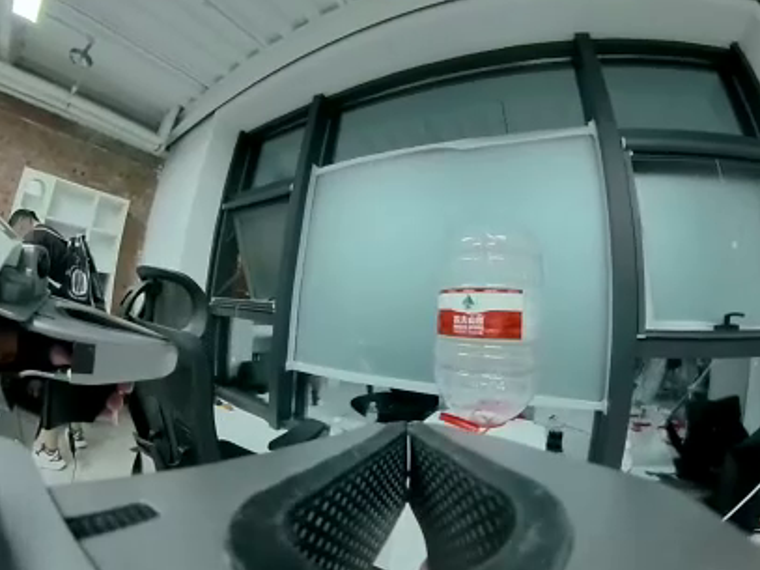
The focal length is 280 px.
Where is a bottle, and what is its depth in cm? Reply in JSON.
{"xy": [486, 322], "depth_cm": 52.8}
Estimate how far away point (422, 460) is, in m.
0.095
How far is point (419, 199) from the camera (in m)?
1.350
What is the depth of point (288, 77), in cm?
150.3
